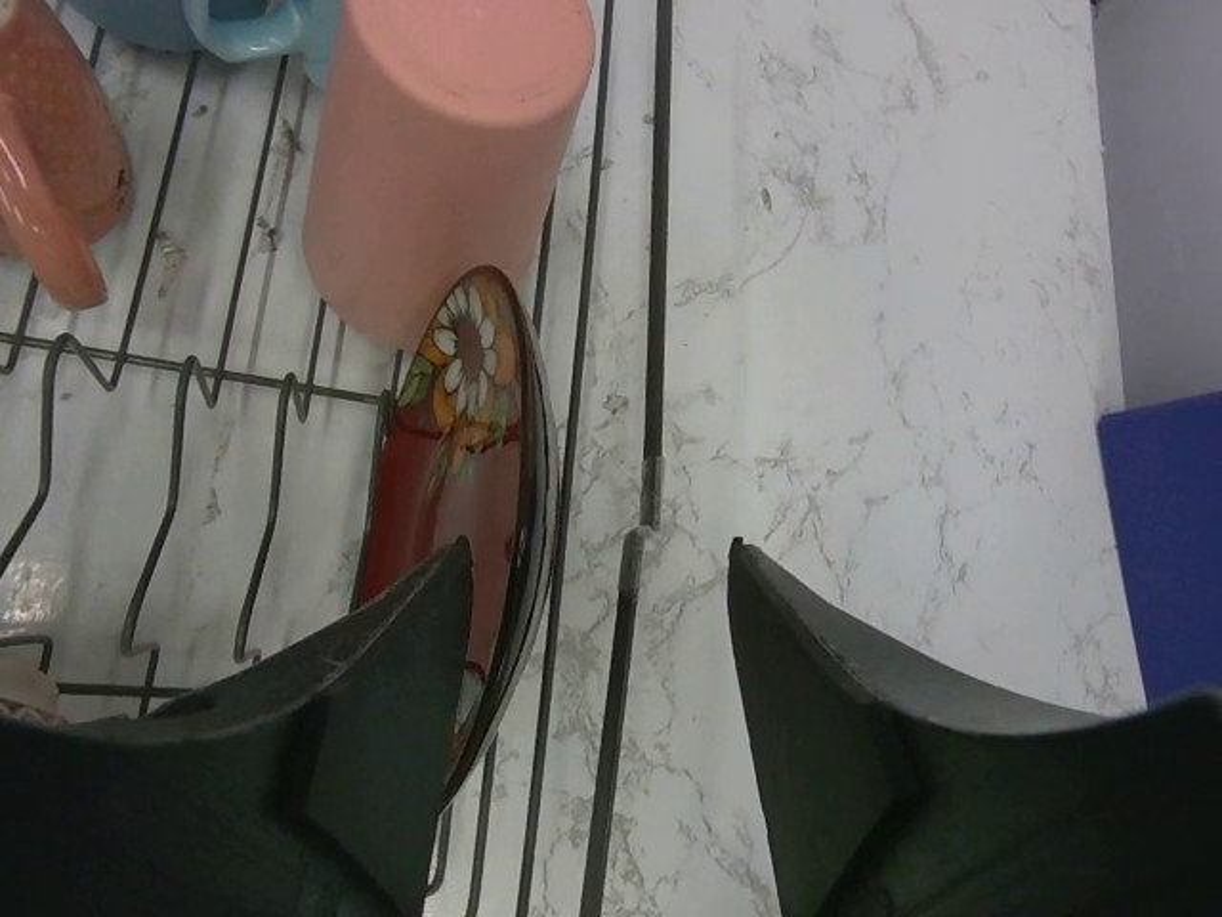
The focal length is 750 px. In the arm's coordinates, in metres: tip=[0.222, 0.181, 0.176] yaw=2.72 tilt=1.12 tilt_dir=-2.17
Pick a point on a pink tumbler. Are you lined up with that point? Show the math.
Pink tumbler: at (455, 94)
Going straight down, the gripper lands at: (557, 574)
Error right in the image ≈ -0.030 m
Error up in the image ≈ 0.107 m
Image right, in the arm's axes = (cos(yaw), sin(yaw)) = (cos(2.72), sin(2.72)) = (-0.912, 0.409)
Image up, in the arm's axes = (-sin(yaw), cos(yaw)) = (-0.409, -0.912)
Move = error right × image right + error up × image up = -0.030 × (-0.912, 0.409) + 0.107 × (-0.409, -0.912) = (-0.016, -0.110) m
New position = tip + move = (0.222, 0.181) + (-0.016, -0.110) = (0.206, 0.071) m
Length of the move = √((-0.016)² + (-0.110)²) = 0.111 m
Lined up (within 0.02 m)? 0.111 ≥ 0.02, so no
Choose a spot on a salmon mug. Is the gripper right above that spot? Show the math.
Salmon mug: at (65, 167)
Going straight down, the gripper lands at: (557, 574)
Error right in the image ≈ -0.132 m
Error up in the image ≈ 0.121 m
Image right, in the arm's axes = (cos(yaw), sin(yaw)) = (cos(2.72), sin(2.72)) = (-0.912, 0.409)
Image up, in the arm's axes = (-sin(yaw), cos(yaw)) = (-0.409, -0.912)
Move = error right × image right + error up × image up = -0.132 × (-0.912, 0.409) + 0.121 × (-0.409, -0.912) = (0.071, -0.164) m
New position = tip + move = (0.222, 0.181) + (0.071, -0.164) = (0.293, 0.017) m
Length of the move = √(0.071² + (-0.164)²) = 0.179 m
Lined up (within 0.02 m)? 0.179 ≥ 0.02, so no
